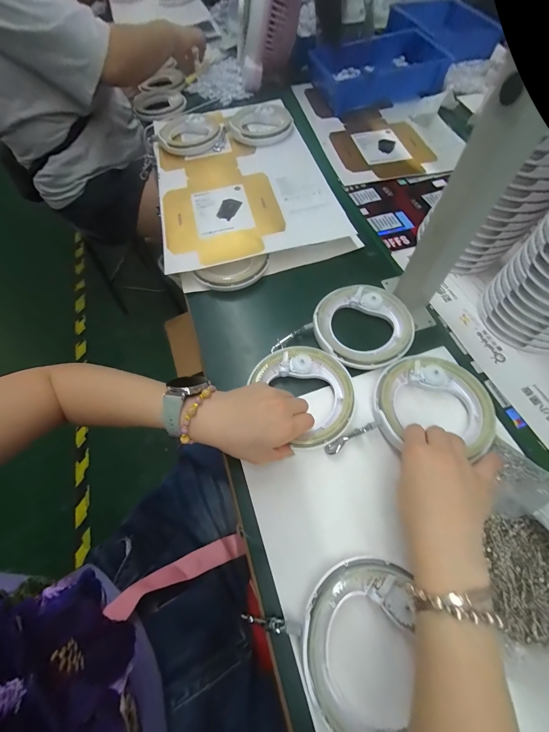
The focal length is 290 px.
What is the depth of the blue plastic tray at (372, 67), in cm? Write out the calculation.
Endpoints: (313, 84), (450, 57)
Real span ≈ 35.6 cm
Apparent span = √((450 − 313)² + (84 − 57)²) = 140 px
Depth = focal length × real span ÷ apparent span = 290 × 35.6 ÷ 140 = 73.7 cm
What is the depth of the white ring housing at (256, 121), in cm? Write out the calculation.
Endpoints: (229, 131), (292, 118)
Real span ≈ 13.8 cm
Apparent span = √((292 − 229)² + (131 − 118)²) = 64 px
Depth = focal length × real span ÷ apparent span = 290 × 13.8 ÷ 64 = 62.5 cm
